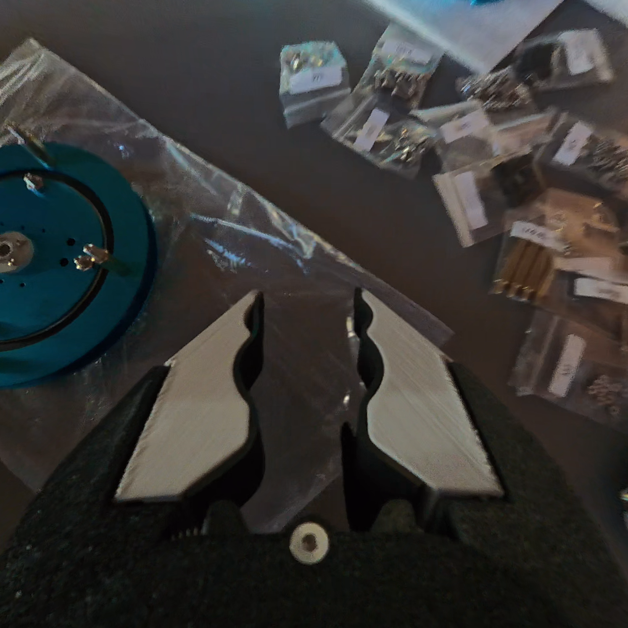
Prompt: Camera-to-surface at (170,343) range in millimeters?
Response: 170

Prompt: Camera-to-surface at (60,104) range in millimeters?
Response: 209

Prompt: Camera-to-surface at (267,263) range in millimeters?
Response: 182

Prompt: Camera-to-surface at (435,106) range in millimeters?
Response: 210

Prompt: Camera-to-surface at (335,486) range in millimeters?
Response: 152

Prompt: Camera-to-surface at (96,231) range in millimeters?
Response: 160

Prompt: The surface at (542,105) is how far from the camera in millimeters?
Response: 211

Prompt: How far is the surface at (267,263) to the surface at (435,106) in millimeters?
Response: 142

